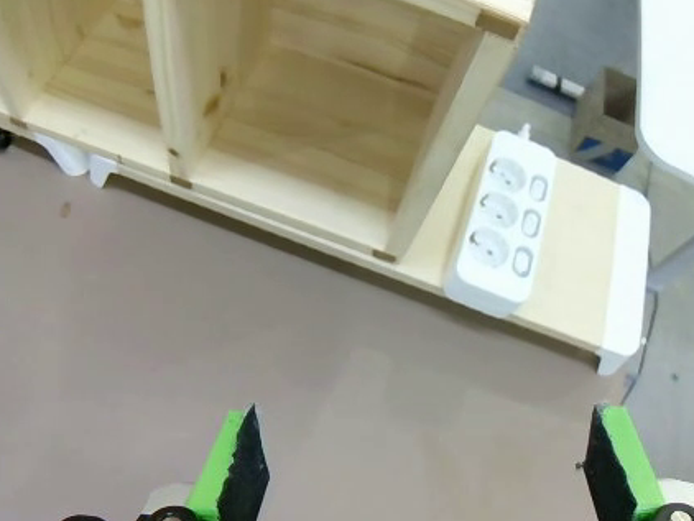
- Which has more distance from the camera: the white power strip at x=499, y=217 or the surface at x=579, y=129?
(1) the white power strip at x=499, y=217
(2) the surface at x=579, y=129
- 2
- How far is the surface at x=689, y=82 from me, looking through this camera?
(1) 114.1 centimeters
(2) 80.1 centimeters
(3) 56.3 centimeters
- 2
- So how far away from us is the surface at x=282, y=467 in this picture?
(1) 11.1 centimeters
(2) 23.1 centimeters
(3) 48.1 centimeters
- 3
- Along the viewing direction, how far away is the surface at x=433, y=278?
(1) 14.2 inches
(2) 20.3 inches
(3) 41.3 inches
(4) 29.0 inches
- 2
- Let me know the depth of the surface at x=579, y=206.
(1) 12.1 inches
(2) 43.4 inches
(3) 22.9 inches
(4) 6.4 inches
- 3
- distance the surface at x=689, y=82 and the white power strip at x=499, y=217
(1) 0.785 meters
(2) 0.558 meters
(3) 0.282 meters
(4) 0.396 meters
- 2
